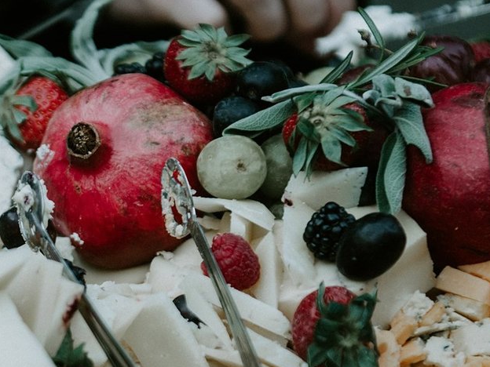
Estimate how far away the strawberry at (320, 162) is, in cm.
86.8
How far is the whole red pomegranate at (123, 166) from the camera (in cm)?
90.3
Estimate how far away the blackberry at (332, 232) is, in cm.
85.3
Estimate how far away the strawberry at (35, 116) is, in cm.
96.3
